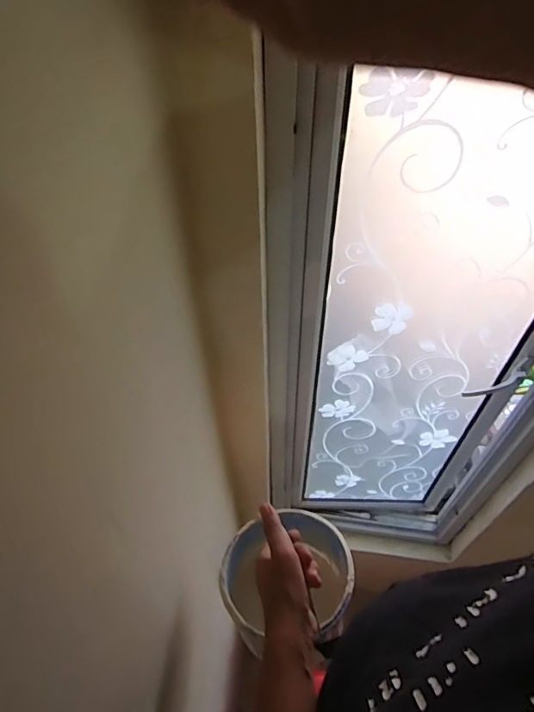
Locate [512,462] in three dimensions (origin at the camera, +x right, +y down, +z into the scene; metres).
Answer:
(0.519, 0.225, 1.057)

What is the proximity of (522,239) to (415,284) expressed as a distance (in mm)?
157

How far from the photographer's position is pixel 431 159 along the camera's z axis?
0.597 metres

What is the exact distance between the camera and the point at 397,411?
106.9cm

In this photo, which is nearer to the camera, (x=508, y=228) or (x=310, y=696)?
(x=310, y=696)

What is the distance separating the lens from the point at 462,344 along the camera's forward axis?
0.886 m

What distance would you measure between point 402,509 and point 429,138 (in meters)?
1.156

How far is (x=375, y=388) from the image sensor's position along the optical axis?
3.286ft

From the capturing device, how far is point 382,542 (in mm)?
1512

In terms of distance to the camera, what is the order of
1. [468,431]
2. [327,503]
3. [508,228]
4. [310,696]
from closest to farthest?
1. [310,696]
2. [508,228]
3. [468,431]
4. [327,503]

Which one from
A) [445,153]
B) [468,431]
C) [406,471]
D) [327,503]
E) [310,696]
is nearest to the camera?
[310,696]

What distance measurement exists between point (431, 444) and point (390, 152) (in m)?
0.791

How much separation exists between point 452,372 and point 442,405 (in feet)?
0.412

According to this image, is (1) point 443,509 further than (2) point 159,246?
Yes

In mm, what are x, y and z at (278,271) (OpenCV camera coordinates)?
(16, -116, 691)

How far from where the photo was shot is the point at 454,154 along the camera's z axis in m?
0.591

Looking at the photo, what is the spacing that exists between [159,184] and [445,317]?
1.790ft

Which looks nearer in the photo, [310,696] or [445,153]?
[310,696]

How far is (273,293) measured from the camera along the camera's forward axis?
0.722 meters

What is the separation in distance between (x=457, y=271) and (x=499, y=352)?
0.224 metres

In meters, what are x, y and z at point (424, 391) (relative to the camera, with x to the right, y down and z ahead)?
(0.317, 0.072, 1.010)

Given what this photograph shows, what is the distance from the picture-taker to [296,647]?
0.487m

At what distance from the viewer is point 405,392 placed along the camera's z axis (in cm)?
101.1
